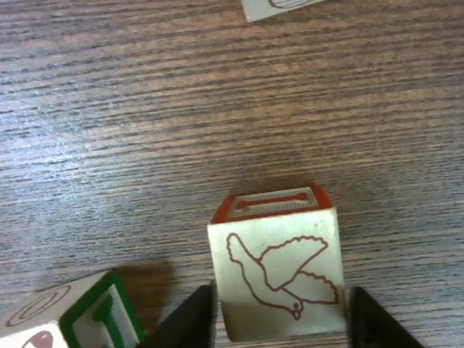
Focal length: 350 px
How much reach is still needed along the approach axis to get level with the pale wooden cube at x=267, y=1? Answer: 0.04 metres
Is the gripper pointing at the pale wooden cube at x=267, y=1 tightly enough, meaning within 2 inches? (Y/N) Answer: N
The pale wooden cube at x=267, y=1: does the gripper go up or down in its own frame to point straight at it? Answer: up
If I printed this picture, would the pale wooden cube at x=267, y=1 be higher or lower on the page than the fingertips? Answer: higher
